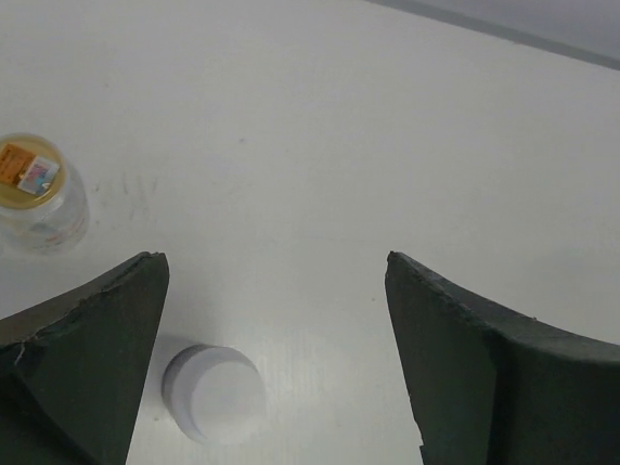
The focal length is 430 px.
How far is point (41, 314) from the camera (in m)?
0.087
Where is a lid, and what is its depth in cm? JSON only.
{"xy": [4, 167], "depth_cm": 19.0}
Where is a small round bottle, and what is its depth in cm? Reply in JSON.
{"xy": [30, 189], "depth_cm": 19.1}
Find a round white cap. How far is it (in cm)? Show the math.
Pixel: (214, 394)
Opposite edges: (214, 347), (214, 442)
Apparent span = 442 - 347 = 95 px
True span: about 4.5 cm
Depth = focal length * true span / apparent span = 430 * 4.5 / 95 = 20.4 cm
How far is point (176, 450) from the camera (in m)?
0.271
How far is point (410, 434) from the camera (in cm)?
33.0
